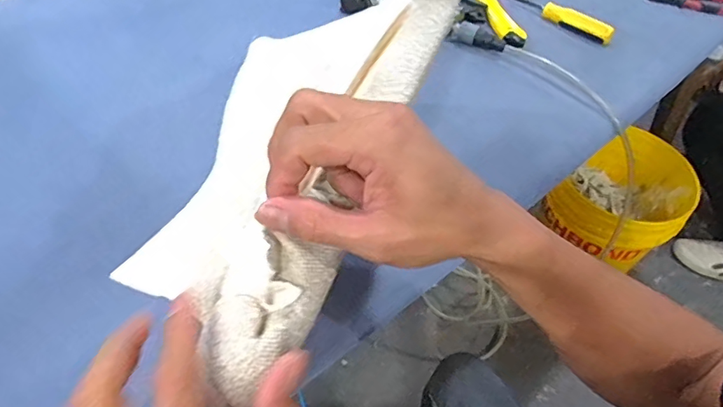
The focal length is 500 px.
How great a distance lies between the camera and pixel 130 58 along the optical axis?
68.3 cm

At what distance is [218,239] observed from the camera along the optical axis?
0.305m

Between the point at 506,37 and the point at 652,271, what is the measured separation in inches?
38.41

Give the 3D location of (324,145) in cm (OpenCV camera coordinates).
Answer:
(-1.7, -2.7, 23.5)

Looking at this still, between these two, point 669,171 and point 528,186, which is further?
point 669,171

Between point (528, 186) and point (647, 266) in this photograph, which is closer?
point (528, 186)

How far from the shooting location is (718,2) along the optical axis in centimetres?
83.0

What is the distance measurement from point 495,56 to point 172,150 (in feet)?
1.510

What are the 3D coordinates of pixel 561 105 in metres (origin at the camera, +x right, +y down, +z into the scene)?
(0.279, -0.135, 0.679)

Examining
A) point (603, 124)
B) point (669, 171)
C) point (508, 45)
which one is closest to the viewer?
point (603, 124)

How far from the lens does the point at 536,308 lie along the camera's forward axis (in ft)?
0.961

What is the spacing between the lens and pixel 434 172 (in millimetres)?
241

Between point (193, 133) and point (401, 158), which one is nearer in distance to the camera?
point (401, 158)

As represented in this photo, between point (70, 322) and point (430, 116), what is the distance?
45.0cm

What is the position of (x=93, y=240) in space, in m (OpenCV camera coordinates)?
(-0.261, 0.037, 0.502)

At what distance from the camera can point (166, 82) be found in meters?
0.668

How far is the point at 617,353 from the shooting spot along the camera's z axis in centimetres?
30.3

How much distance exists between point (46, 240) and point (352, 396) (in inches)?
32.26

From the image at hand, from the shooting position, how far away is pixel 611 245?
3.501 ft

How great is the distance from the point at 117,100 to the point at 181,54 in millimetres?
123

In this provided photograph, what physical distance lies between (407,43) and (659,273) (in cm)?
131.8

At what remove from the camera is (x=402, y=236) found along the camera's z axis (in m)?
0.240

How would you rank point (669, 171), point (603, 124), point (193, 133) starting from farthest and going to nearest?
1. point (669, 171)
2. point (603, 124)
3. point (193, 133)
